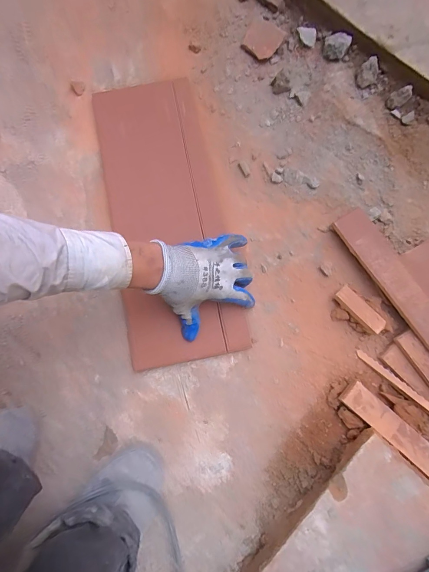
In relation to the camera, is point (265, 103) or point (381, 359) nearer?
point (381, 359)

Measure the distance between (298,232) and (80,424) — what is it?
1.523ft

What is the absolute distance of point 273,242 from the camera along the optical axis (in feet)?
1.866

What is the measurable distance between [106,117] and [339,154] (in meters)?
0.424

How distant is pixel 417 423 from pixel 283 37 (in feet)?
2.354

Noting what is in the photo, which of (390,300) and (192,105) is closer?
(390,300)

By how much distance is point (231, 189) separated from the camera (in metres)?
0.578

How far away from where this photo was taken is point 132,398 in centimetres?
51.2

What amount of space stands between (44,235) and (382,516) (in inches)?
21.50

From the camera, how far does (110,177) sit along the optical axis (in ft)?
1.913

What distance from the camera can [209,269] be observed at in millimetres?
453

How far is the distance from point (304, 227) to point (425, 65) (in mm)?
364

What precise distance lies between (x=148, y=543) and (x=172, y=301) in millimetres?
351

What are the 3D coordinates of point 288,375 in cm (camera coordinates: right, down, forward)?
(11.7, 14.1, 52.4)

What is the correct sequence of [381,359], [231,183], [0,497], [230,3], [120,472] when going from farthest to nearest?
1. [230,3]
2. [231,183]
3. [381,359]
4. [120,472]
5. [0,497]

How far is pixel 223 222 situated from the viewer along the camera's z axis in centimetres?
56.9

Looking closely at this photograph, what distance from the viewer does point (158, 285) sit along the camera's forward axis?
411 millimetres

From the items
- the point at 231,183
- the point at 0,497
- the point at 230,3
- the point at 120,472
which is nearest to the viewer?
the point at 0,497

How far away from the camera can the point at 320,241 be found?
56.8cm

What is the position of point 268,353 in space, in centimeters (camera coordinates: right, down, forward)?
(8.7, 10.9, 53.1)

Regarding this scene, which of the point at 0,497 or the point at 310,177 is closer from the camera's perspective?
the point at 0,497

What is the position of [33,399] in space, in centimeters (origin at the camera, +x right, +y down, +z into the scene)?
(-27.6, 17.4, 50.7)

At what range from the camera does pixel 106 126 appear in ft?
1.949
